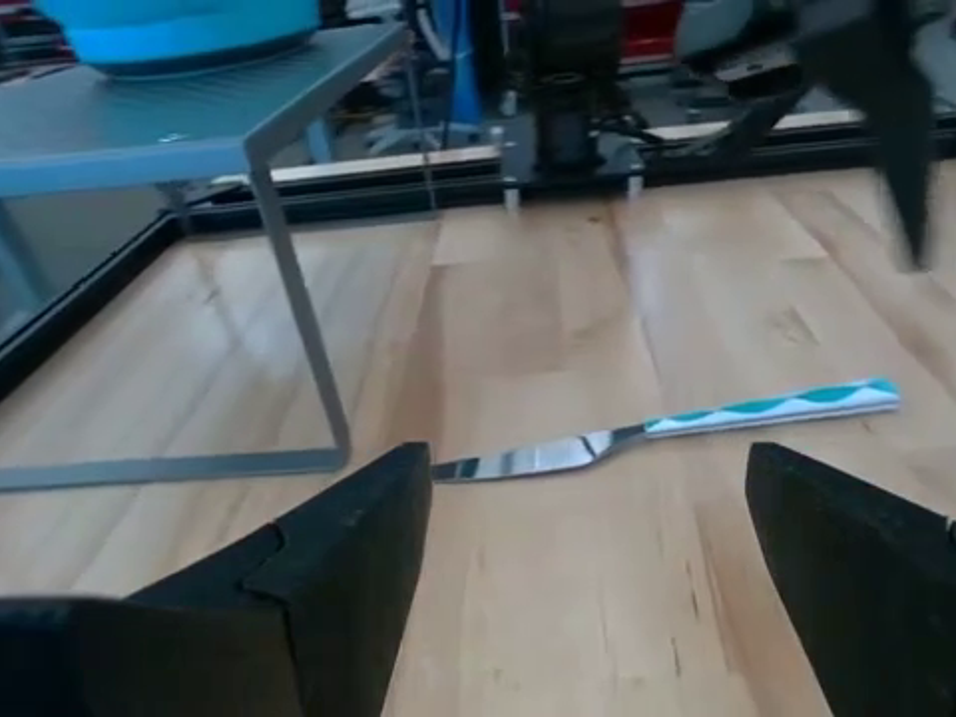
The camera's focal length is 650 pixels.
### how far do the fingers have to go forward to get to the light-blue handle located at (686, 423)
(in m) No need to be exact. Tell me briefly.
Approx. 0.18 m.

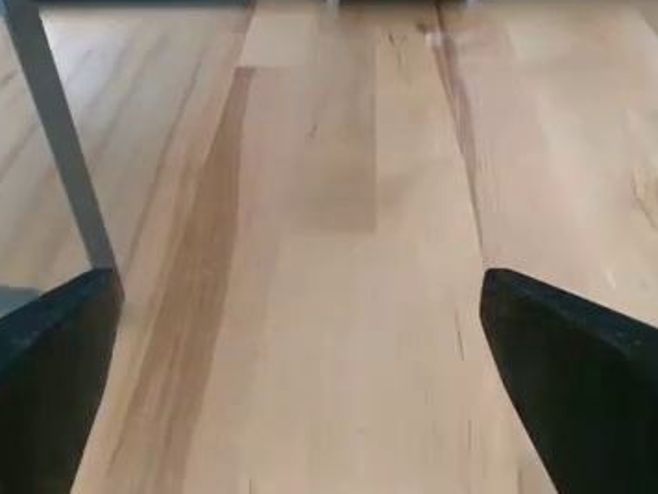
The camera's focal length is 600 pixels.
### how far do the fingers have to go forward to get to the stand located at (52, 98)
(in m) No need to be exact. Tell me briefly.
Approx. 0.09 m.

